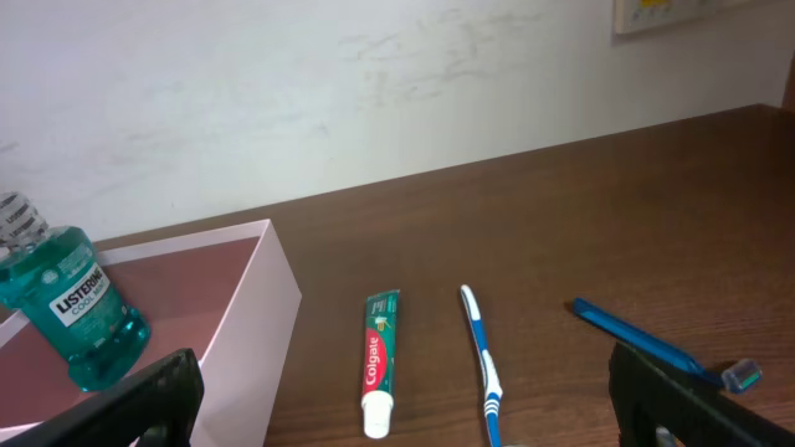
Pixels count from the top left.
If you sort the bottle at column 56, row 286 and the toothpaste tube by negative x ascending, which is at index 0, the toothpaste tube or the bottle at column 56, row 286?
Answer:
The toothpaste tube.
If someone pokes the left side of the toothpaste tube from the camera's perspective, does it slide closer or farther with respect to the bottle at column 56, row 286?
Answer:
Farther.
